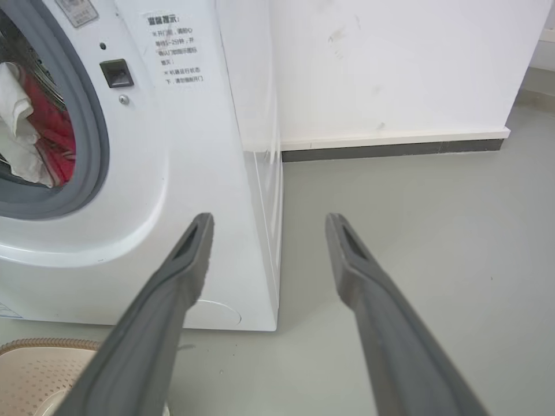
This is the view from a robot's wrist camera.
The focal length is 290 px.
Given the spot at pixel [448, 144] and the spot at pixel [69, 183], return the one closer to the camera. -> spot at pixel [69, 183]
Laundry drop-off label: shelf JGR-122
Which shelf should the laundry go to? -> Shelf JGR-122
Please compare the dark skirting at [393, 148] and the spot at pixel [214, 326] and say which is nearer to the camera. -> spot at pixel [214, 326]
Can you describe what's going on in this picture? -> Two grey gripper fingers reach in from the bottom of the view, towards a white front-loading washing machine on a grey floor. Red and white fabric can be seen in the machine's round opening, and part of a beige basket with small holes sits at the lower left. A plain white wall is behind the machine.
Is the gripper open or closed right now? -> The gripper is open, with a gap between its two fingers.
